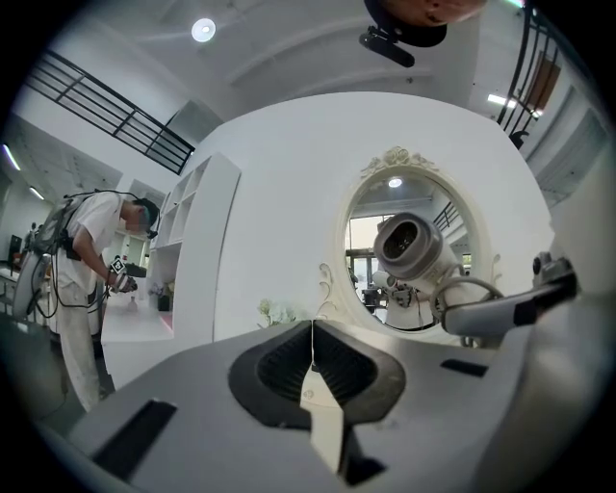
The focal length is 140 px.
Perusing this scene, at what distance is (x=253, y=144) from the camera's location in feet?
3.407

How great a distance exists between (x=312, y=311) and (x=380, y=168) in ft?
1.886

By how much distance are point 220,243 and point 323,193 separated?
690 millimetres

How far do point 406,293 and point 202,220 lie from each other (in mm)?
1019

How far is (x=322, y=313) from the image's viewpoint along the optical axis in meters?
0.449

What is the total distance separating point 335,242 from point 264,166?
0.738 metres

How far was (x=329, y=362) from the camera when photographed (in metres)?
0.082

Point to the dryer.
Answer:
[408, 246]

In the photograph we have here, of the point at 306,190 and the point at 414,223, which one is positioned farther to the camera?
the point at 306,190

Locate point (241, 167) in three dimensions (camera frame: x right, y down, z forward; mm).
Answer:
(-549, -639, 1012)

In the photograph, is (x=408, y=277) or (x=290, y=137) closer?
(x=408, y=277)

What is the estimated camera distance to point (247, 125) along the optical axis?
1.303 metres

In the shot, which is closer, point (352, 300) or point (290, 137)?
point (352, 300)

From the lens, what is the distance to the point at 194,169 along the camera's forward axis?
2.857 ft

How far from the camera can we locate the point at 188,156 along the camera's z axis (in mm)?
2321

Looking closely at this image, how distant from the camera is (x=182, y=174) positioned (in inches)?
83.58

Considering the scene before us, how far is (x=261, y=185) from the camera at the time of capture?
80.4 centimetres

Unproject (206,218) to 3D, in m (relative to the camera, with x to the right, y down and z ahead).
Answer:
(-0.608, -0.169, 0.741)
